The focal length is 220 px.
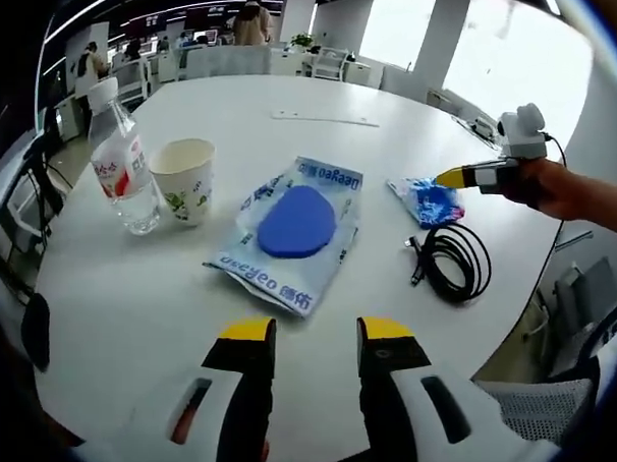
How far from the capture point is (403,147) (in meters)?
0.47

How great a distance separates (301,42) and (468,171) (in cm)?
385.4

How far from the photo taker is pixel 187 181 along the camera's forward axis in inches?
6.78

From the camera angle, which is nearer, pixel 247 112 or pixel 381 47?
pixel 247 112

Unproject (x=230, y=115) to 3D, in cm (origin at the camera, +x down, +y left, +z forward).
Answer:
(-26.8, 18.5, 42.9)

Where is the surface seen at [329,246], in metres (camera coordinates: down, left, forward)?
(0.017, -0.022, 0.227)

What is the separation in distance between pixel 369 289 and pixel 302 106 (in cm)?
51.9

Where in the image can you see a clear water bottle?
(117,161)

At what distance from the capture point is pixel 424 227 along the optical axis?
28.2 cm

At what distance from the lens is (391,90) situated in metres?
1.25

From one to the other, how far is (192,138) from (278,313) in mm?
201

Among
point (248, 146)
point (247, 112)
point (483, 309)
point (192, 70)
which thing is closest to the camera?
point (483, 309)

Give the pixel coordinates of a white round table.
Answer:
(127, 308)

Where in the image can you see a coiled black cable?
[453, 264]

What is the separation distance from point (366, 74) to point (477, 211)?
350.1 cm

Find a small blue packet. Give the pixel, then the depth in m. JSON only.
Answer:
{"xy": [429, 199], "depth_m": 0.313}

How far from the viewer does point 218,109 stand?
45.3 cm

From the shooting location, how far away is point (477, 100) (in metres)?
1.61

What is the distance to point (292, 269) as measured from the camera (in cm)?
20.6

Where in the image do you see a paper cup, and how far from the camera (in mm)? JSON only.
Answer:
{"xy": [185, 179], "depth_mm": 169}

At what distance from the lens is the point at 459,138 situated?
0.72 metres

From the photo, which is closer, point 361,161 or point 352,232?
point 352,232
